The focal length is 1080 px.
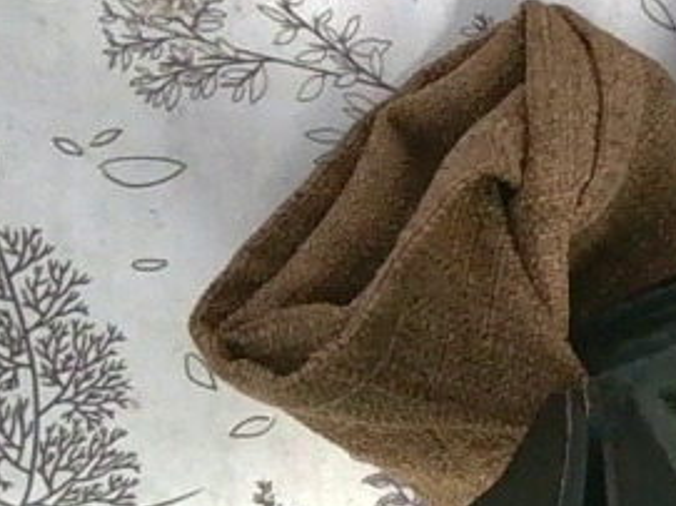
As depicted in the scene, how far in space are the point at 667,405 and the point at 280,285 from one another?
58 millimetres

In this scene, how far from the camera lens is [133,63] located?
16.7cm

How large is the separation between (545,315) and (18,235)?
76 mm

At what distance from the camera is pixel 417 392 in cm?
15.0

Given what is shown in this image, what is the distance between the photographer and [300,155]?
172 mm

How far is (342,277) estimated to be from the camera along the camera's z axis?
160 millimetres

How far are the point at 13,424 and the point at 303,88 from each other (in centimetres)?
6.5

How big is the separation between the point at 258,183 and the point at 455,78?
3.4 centimetres

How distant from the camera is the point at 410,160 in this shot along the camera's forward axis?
16.5cm

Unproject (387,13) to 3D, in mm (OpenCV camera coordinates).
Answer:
(8, -37, 171)

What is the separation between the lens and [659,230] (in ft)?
0.524

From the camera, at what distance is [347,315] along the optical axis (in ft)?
0.499

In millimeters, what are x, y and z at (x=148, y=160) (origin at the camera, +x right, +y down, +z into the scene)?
(-26, -13, 169)

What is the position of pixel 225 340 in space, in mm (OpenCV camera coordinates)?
(-15, 13, 162)

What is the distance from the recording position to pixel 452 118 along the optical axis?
6.45 inches

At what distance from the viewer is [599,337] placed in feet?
0.499

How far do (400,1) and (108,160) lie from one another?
4.9cm
